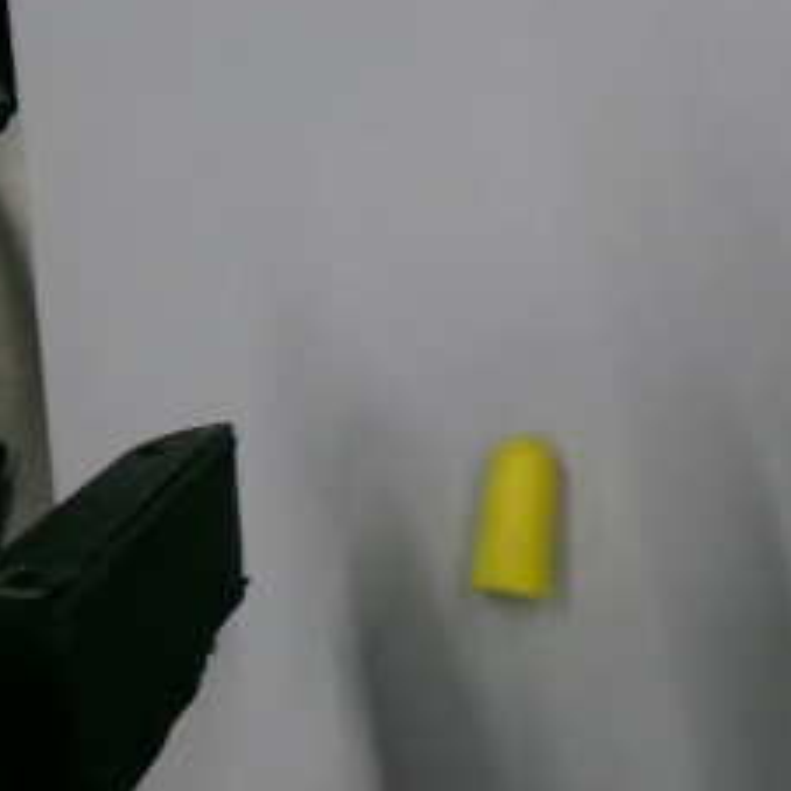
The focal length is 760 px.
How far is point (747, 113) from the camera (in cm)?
13.9
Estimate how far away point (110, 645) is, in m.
0.064
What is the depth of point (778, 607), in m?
0.118
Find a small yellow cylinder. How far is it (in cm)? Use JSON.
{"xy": [519, 488], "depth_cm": 11.6}
